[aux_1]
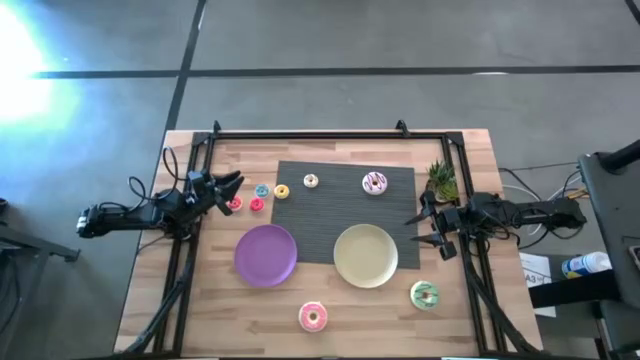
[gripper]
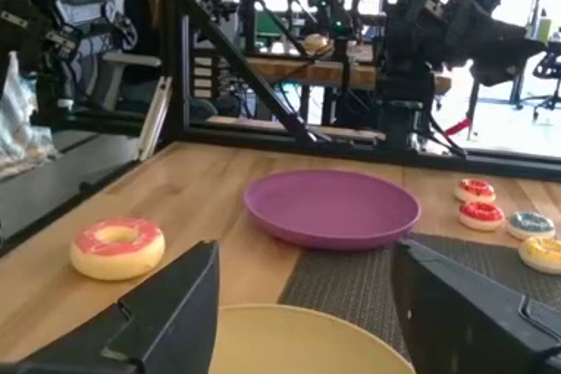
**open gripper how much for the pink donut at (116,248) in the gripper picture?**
3.2 inches

